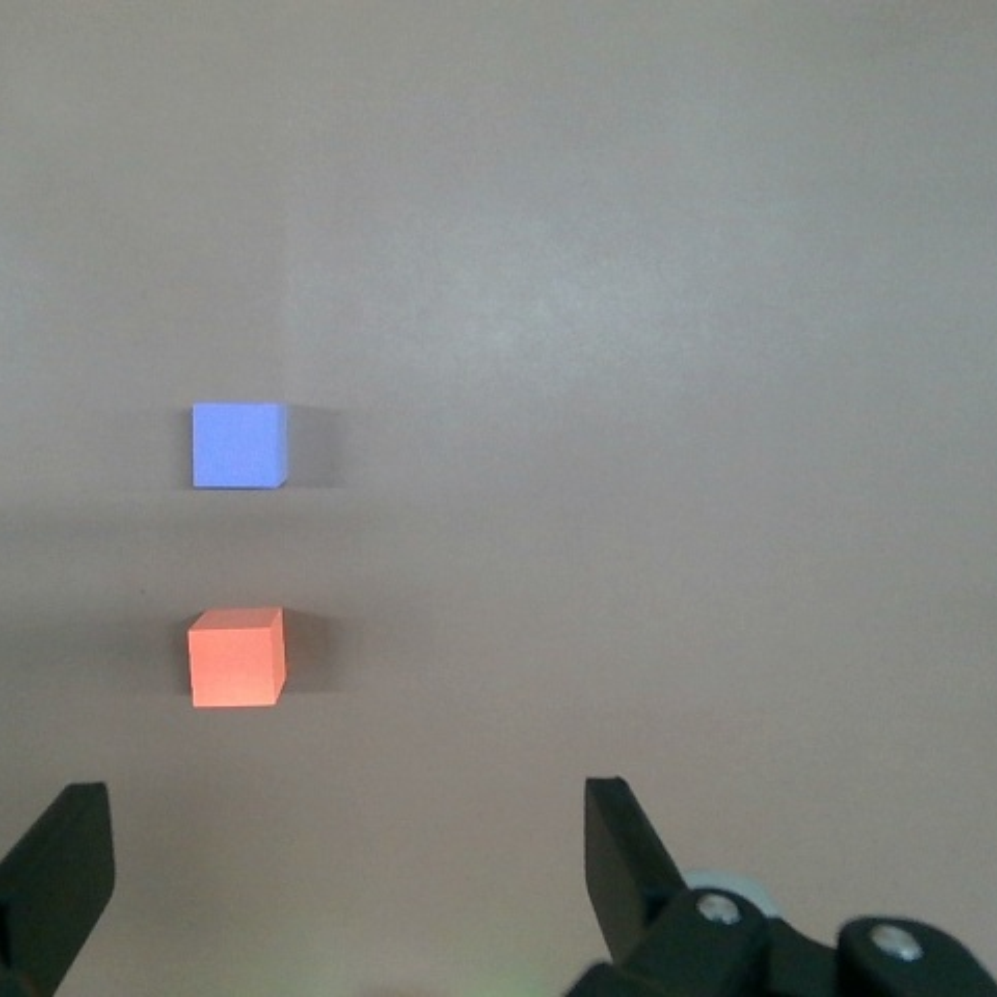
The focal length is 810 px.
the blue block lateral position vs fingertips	left: 0.102 m
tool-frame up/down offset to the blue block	up: 0.059 m
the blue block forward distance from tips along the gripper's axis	0.420 m
